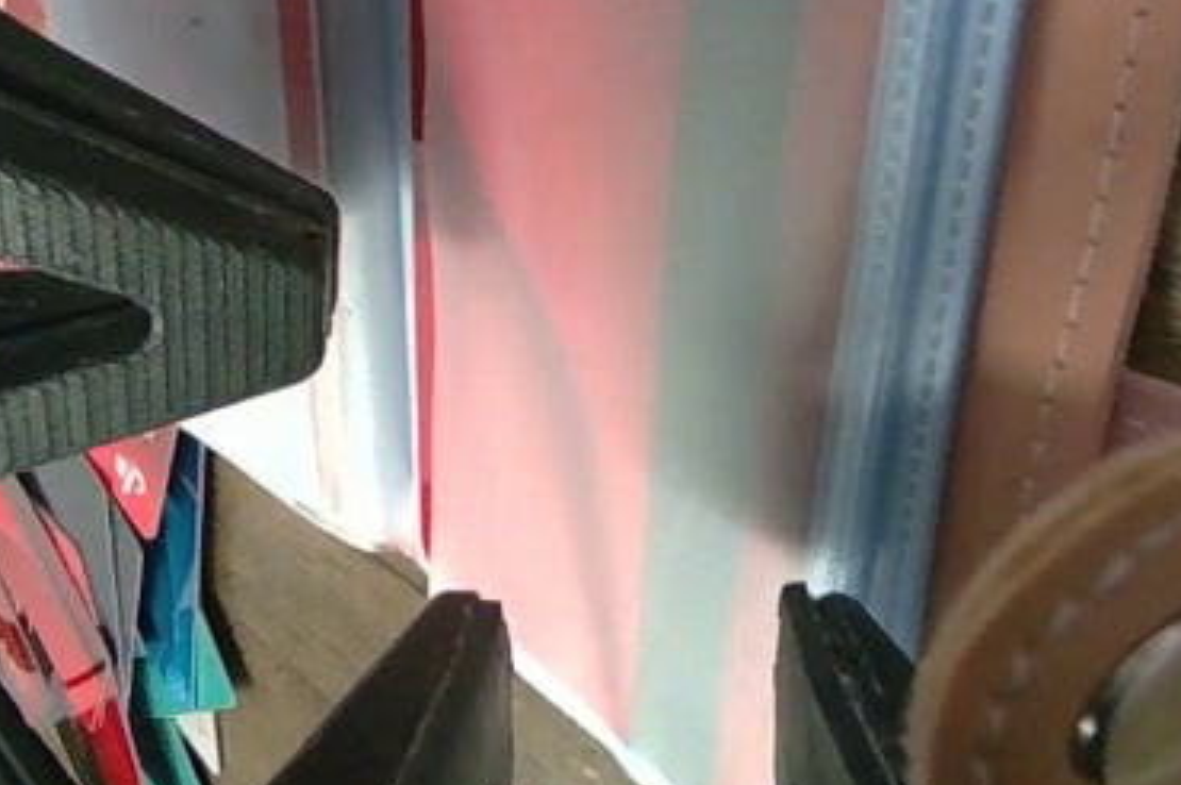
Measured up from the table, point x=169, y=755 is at 0 cm.
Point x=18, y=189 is 5 cm above the table.
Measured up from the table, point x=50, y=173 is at 5 cm.
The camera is 8 cm above the table.
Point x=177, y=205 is 4 cm above the table.
